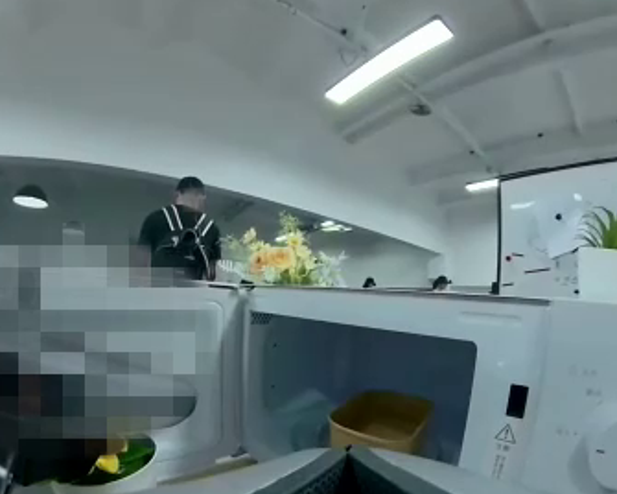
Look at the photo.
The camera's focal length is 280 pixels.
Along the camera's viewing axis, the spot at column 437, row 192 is 5018 mm out.
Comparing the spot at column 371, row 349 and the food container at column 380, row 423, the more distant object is the spot at column 371, row 349.
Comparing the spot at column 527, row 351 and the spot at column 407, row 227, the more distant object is the spot at column 407, row 227.
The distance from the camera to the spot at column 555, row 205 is 1040 mm.
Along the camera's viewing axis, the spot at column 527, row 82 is 2366 mm out.
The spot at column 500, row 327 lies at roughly 151 mm from the camera.
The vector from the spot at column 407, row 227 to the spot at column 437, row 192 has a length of 1095 mm.
